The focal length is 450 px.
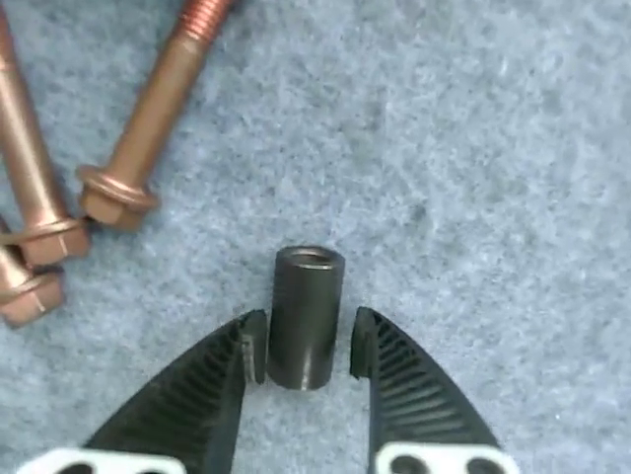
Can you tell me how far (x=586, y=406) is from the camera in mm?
137

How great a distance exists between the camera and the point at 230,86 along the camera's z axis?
111 millimetres

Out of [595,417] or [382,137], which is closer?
[382,137]

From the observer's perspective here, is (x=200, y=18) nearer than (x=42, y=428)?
Yes

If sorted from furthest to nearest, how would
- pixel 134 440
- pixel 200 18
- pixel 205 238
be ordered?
pixel 205 238
pixel 200 18
pixel 134 440

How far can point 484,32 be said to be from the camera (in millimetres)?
110

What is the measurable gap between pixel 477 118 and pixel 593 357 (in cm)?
8.0

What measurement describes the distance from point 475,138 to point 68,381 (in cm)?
13.0

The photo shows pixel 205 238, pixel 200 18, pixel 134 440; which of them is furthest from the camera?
pixel 205 238

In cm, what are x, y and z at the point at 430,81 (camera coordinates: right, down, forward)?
(3.0, -3.7, 11.2)

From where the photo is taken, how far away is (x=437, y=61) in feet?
0.366

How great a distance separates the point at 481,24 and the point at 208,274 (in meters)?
0.094

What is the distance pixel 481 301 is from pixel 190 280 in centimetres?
8.2

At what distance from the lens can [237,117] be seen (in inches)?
4.44

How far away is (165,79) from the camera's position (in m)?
0.102

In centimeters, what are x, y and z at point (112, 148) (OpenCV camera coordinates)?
(-4.9, -2.0, 11.4)

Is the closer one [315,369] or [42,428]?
[315,369]

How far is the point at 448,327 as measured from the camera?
0.129 meters

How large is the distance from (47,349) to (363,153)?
0.335 feet

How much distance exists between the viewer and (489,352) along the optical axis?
0.432ft

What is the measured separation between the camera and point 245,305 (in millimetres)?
125

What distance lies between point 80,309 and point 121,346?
1.5 cm

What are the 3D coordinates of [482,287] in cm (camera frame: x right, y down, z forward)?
(4.9, 1.7, 12.7)
